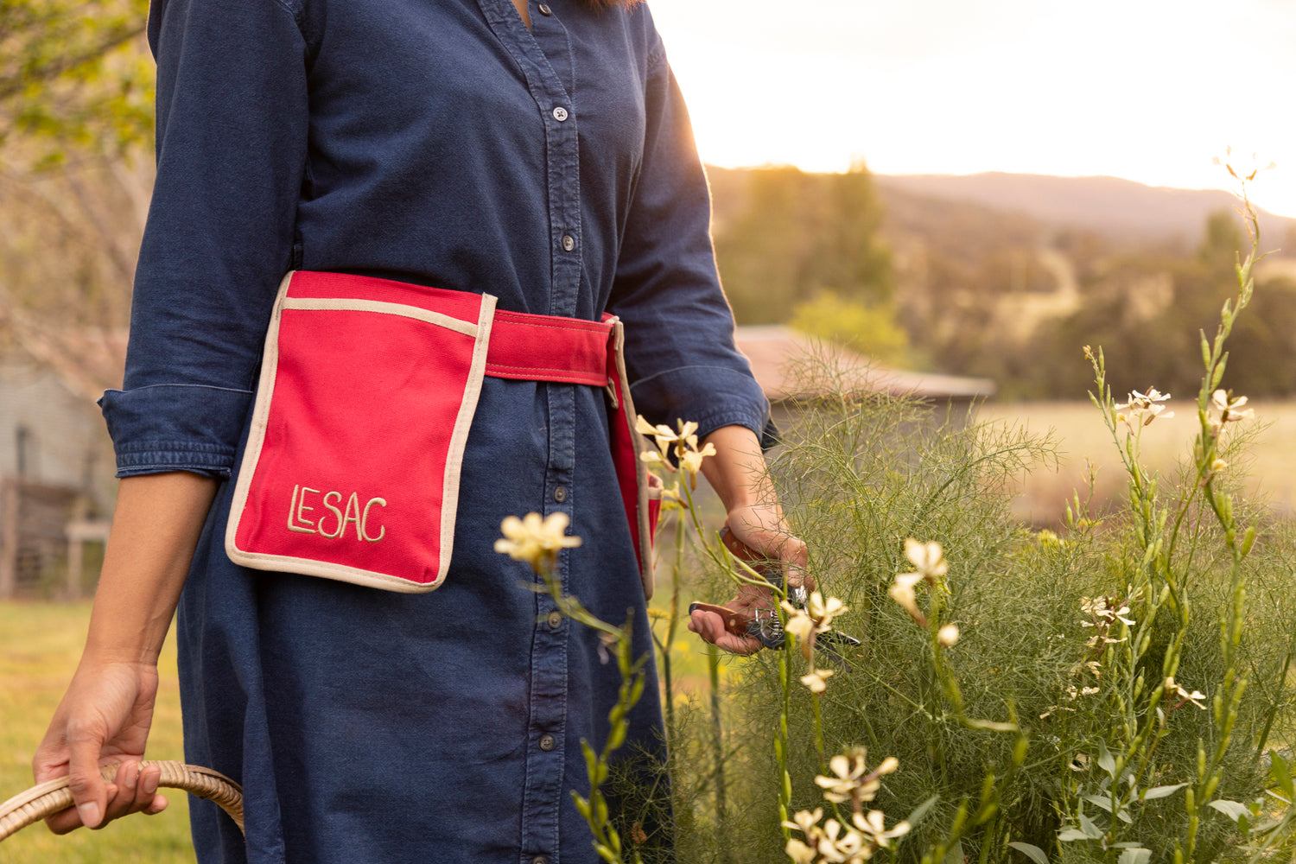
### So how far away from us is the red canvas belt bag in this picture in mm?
The red canvas belt bag sits about 1028 millimetres away.

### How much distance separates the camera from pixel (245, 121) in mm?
Its depth is about 1027 millimetres.

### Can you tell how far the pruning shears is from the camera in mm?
961 millimetres or so.

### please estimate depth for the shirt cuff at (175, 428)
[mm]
1002 millimetres, roughly.

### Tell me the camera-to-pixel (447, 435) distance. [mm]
It's 1042 millimetres away.

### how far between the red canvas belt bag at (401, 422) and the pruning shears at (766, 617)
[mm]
The distance is about 304 millimetres.

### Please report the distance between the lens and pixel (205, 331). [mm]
Close to 1018 millimetres.

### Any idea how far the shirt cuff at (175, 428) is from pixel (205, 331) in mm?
Approximately 74 millimetres.

